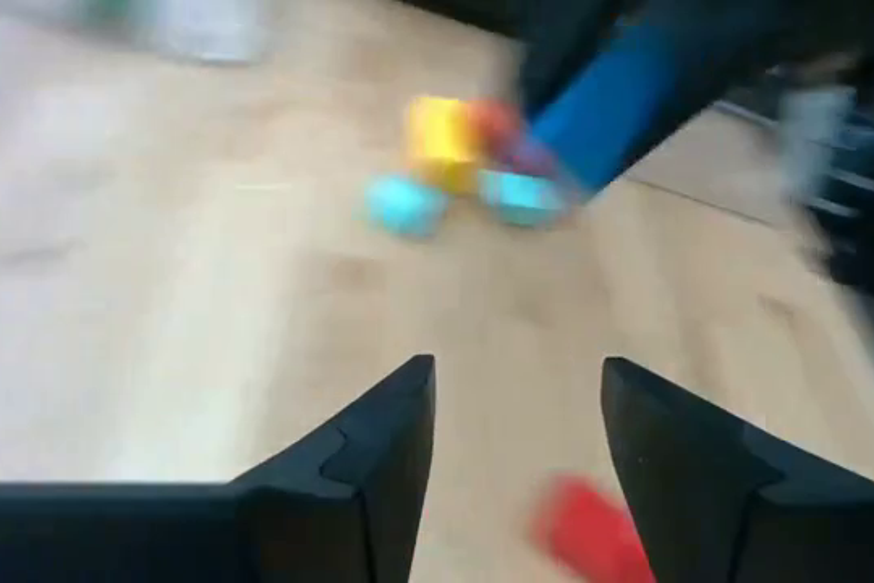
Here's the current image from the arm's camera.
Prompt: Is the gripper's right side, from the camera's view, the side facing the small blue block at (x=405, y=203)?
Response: no

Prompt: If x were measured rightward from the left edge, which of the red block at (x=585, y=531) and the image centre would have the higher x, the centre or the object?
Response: the object

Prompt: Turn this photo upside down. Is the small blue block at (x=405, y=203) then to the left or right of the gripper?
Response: right

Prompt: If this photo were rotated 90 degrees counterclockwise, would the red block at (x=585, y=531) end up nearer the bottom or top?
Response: top

